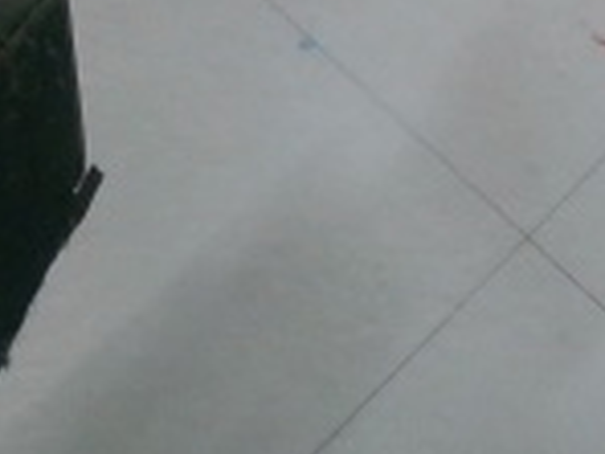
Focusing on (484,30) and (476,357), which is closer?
(476,357)

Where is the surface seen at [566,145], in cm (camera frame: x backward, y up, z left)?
(-14.7, 1.4, -4.4)

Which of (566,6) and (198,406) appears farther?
(566,6)

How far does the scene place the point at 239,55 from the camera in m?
0.152

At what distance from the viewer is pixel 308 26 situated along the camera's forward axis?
0.154 m

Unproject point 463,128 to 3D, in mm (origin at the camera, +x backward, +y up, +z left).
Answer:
(-148, 17, -27)

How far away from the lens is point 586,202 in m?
0.144

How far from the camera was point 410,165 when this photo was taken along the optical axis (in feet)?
0.477

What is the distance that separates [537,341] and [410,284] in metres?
0.021

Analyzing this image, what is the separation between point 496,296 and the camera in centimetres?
13.8

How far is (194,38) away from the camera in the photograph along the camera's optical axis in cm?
15.3

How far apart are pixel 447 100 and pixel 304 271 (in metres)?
0.039

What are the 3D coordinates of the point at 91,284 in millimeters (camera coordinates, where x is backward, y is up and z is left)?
(-137, -8, 32)

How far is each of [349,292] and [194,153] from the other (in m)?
0.034

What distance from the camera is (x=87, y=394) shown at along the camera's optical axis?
0.432 ft

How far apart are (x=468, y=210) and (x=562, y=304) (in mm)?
20

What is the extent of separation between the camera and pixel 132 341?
5.29 inches

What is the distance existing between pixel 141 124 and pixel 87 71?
0.56 inches

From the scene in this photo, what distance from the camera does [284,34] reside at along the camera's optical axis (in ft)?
0.503

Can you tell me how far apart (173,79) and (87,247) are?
3.2 centimetres
